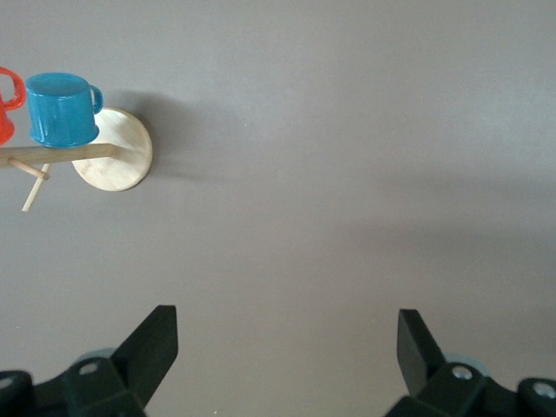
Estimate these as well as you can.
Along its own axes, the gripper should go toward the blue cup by 27.4cm to the left and 13.6cm up.
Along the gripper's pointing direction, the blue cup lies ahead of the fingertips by 28.0cm.
